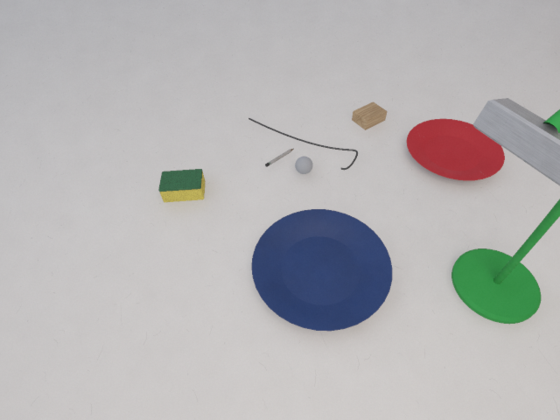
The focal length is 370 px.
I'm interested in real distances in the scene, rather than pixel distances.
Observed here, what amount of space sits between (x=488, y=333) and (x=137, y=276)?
0.61 metres

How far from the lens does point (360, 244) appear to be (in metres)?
0.69

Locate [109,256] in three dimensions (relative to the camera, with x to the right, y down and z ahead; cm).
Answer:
(-32.5, 9.0, 70.1)

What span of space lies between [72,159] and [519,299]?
0.97m

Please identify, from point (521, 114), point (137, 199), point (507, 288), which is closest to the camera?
point (521, 114)

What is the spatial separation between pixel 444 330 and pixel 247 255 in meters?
0.36

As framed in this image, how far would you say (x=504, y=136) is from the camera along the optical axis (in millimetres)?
278

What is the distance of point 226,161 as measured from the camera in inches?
33.95

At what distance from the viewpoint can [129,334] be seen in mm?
603

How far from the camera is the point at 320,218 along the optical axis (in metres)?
0.72

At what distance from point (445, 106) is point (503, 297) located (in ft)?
1.85

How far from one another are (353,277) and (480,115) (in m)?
0.41

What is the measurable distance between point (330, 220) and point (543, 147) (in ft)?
1.56

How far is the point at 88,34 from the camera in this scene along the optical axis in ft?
4.26

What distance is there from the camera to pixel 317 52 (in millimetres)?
1178

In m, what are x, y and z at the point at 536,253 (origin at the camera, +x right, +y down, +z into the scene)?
(0.477, 0.081, 0.682)

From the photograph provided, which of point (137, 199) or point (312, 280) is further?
point (137, 199)

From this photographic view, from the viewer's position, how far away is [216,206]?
77.4 centimetres

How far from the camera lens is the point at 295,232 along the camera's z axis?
714 mm

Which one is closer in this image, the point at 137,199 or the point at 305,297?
the point at 305,297

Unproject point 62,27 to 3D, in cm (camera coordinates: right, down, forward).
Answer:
(-79.5, -66.7, 134.0)

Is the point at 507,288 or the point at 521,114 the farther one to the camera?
the point at 507,288

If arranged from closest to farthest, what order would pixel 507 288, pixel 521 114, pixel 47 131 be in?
1. pixel 521 114
2. pixel 507 288
3. pixel 47 131
